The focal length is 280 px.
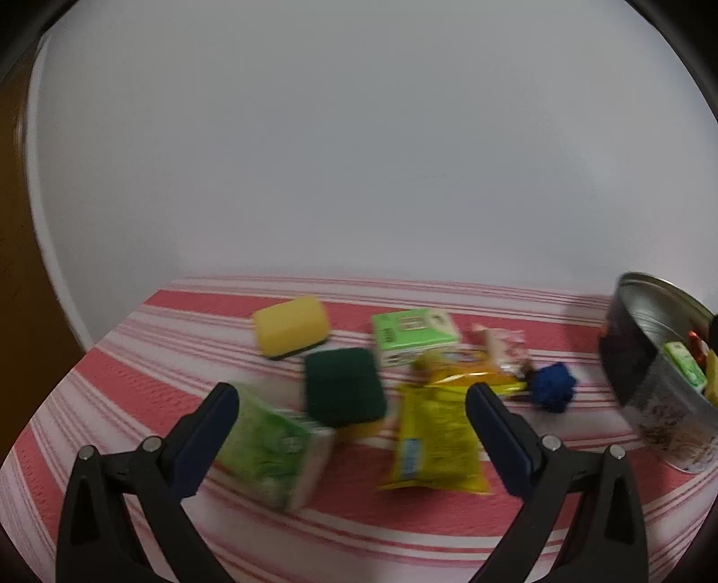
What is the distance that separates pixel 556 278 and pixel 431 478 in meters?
0.331

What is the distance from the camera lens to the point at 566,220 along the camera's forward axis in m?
0.271

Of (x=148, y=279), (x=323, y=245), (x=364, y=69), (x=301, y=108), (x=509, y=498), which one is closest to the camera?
(x=509, y=498)

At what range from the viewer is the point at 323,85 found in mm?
258

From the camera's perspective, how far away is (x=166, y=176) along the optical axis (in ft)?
1.189

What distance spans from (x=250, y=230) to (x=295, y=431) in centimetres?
33.2

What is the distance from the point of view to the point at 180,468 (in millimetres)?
56

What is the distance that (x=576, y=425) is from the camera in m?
0.146

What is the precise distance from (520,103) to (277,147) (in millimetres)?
312

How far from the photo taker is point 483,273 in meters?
0.340

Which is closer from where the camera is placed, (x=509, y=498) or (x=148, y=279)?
(x=509, y=498)

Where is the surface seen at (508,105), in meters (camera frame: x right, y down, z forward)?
(0.178, -0.227, 0.222)

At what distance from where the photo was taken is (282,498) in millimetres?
117

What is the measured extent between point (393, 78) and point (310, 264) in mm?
277

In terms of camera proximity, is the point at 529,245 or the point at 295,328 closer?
the point at 295,328

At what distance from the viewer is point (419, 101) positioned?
9.79 inches

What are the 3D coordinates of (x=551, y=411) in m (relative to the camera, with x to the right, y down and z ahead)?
(0.153, 0.085, 0.162)
